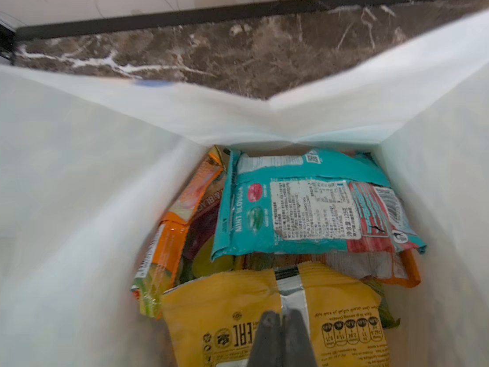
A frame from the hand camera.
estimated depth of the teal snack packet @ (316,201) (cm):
21.2
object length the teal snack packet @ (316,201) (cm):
13.5
